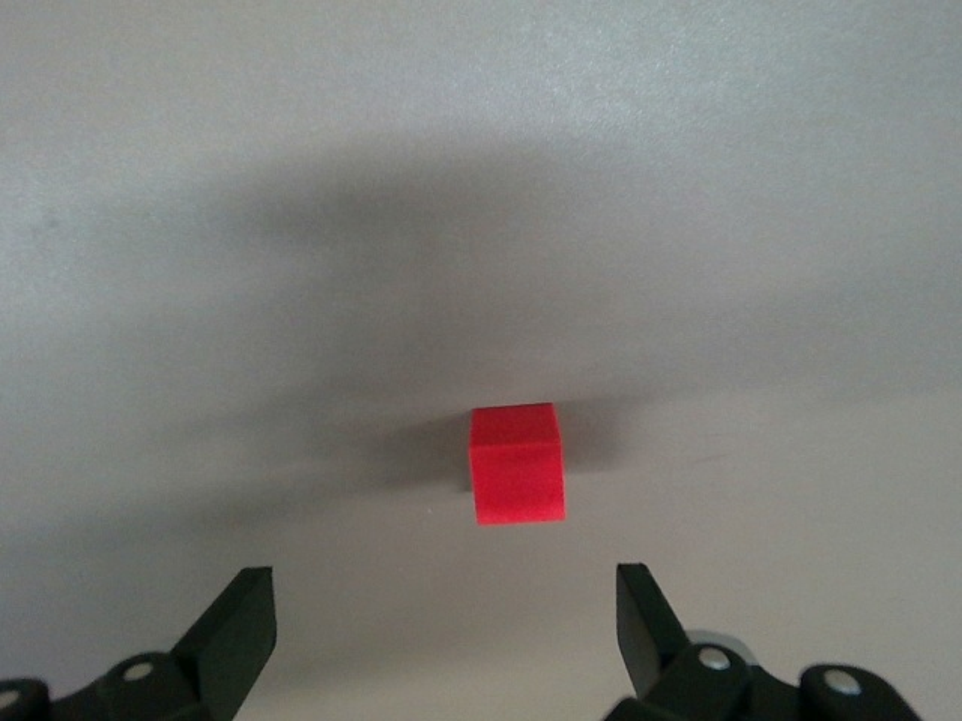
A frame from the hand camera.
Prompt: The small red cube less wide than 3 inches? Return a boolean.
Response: true

